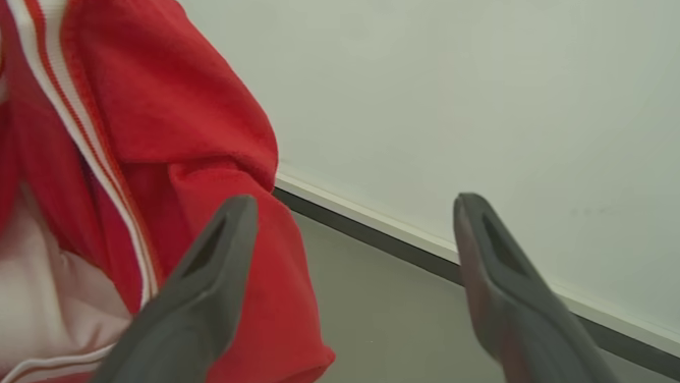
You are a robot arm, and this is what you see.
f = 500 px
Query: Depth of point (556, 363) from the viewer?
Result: I'd estimate 70mm.
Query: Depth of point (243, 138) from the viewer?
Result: I'd estimate 204mm.
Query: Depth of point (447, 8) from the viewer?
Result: I'd estimate 571mm.
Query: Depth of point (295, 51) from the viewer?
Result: I'd estimate 731mm.
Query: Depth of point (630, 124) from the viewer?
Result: I'd estimate 509mm.
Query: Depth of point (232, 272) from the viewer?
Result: I'd estimate 98mm.
